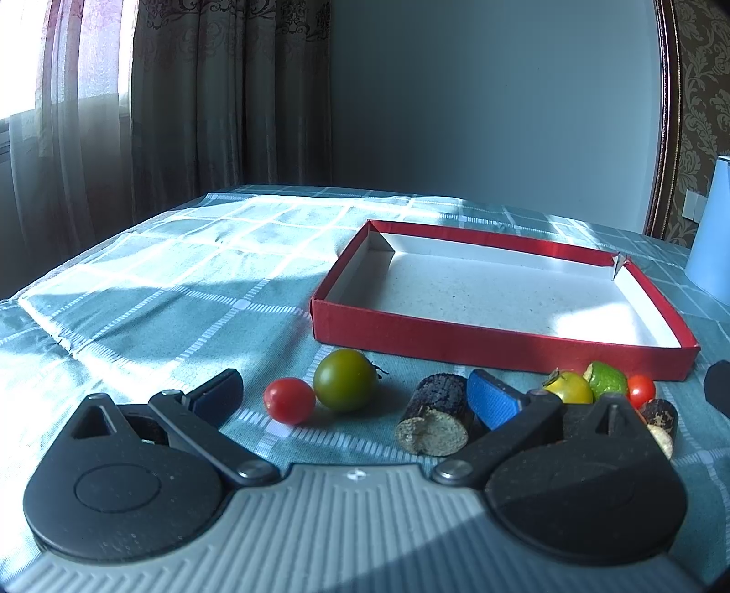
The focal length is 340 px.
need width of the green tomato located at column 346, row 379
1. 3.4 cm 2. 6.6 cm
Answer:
1. 3.4 cm
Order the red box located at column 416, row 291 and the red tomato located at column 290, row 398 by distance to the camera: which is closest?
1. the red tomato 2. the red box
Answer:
1. the red tomato
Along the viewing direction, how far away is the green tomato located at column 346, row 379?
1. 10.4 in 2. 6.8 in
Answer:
2. 6.8 in
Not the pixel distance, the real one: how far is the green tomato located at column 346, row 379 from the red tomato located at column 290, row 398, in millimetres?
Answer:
30 mm
